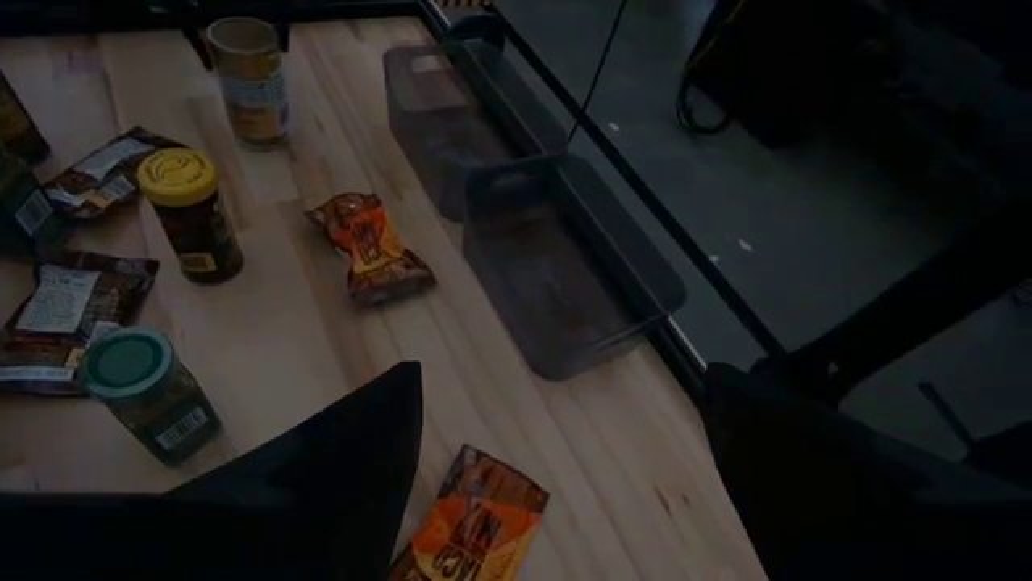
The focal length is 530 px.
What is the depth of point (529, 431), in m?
0.432
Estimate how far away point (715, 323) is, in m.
1.701
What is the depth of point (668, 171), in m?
2.091
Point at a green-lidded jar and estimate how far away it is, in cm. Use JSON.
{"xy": [137, 378], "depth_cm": 28.3}
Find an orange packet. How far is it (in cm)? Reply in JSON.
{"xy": [389, 275], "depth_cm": 46.7}
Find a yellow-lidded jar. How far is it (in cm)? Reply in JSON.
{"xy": [178, 176], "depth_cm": 36.6}
